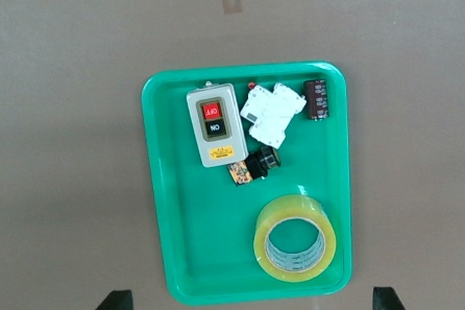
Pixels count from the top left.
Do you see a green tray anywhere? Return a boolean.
true
